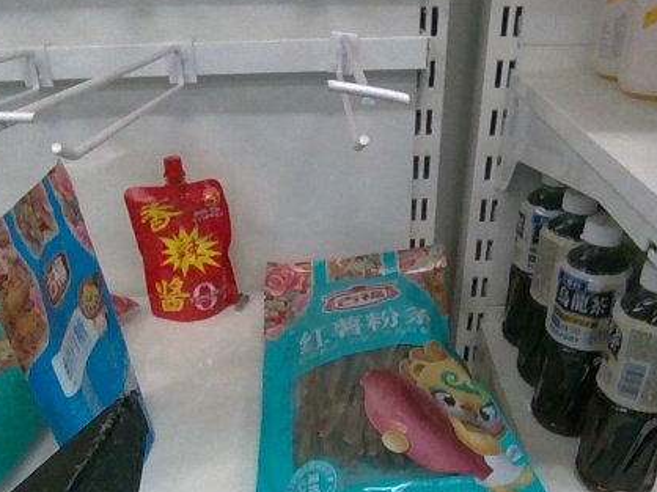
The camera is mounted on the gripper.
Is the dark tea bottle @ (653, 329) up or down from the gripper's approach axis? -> down
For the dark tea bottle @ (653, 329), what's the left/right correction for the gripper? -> 8.5 inches to the right
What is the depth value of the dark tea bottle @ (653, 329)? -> 17.7 inches
